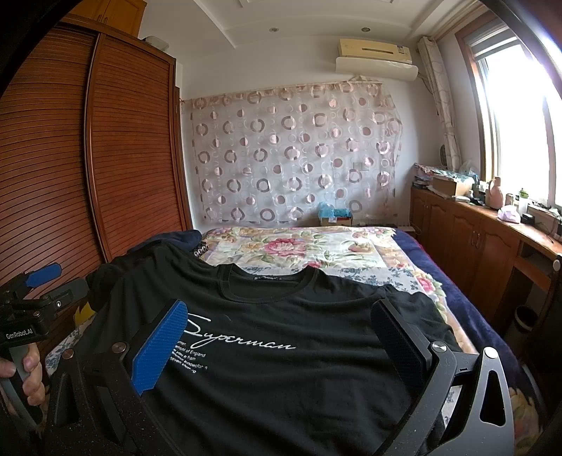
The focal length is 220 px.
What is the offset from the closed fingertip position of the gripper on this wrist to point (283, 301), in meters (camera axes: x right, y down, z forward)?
(0.005, 0.072, 0.250)

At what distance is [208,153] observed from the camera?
6.866 ft

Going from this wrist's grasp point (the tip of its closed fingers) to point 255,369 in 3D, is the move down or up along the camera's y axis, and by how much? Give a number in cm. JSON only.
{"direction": "down", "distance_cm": 12.9}

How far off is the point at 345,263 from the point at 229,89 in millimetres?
2042

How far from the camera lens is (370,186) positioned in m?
2.009

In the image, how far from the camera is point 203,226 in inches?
93.94

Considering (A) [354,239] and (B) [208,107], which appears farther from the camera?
(B) [208,107]

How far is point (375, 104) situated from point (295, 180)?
115.6cm

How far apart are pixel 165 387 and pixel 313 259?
974mm

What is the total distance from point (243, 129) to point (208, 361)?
7.036ft

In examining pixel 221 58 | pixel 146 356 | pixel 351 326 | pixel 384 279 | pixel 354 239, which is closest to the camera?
pixel 146 356

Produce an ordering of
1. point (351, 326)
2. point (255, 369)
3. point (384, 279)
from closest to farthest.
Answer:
point (255, 369)
point (351, 326)
point (384, 279)

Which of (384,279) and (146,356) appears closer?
(146,356)

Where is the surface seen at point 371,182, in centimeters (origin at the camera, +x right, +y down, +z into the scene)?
(90.9, -57.0, 199.4)

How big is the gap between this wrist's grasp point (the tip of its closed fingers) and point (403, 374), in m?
0.082

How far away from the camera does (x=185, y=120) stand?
1.996 metres

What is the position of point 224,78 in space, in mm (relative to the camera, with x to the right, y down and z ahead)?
(-584, -1707, 1795)

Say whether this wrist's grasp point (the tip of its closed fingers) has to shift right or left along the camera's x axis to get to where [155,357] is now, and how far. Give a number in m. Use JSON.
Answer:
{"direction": "left", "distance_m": 0.054}

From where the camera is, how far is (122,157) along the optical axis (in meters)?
0.791

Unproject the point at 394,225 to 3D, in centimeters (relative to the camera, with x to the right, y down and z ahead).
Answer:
(120.4, -15.9, 206.9)

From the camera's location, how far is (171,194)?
1.238 meters

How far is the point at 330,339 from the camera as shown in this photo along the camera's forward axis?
0.911 feet

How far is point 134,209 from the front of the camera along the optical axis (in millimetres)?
916

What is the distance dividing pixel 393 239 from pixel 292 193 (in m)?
1.153

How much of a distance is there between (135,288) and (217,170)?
80.54 inches

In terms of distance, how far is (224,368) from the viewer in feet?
0.797
